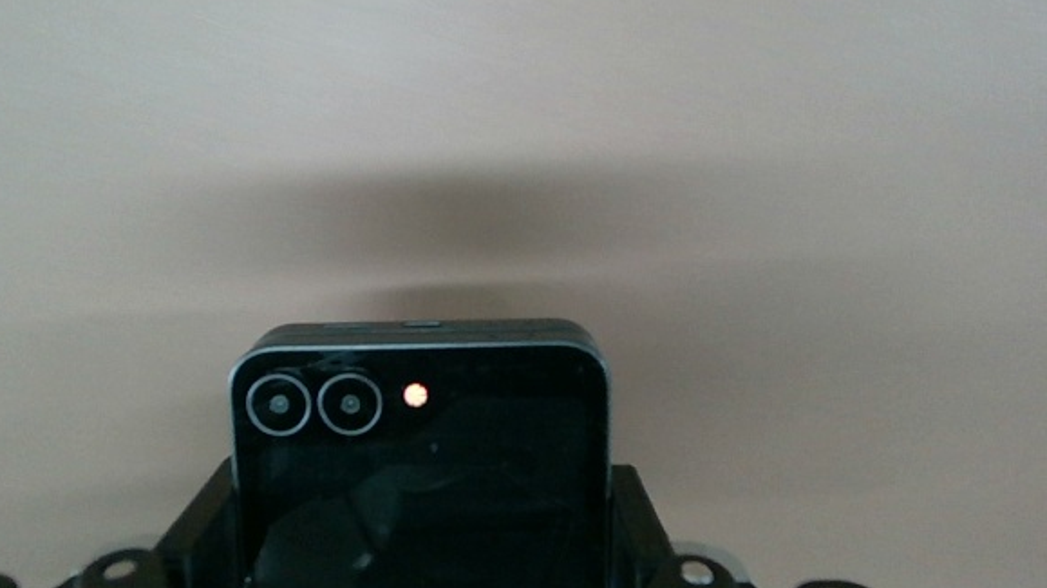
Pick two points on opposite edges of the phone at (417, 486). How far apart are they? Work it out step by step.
Actual size ≈ 7.1 cm
Endpoints: (237, 490), (608, 482)
Size in the image = √((608 - 237)² + (490 - 482)²) = 371 px
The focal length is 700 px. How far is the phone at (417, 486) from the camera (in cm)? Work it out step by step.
Depth = focal length · actual size / size in the image = 700 · 7.1 / 371 = 13.4 cm
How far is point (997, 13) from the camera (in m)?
0.225
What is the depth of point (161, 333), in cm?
22.2
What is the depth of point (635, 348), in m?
0.235
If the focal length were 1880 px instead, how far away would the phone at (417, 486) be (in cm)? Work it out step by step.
Depth = focal length · actual size / size in the image = 1880 · 7.1 / 371 = 36.0 cm
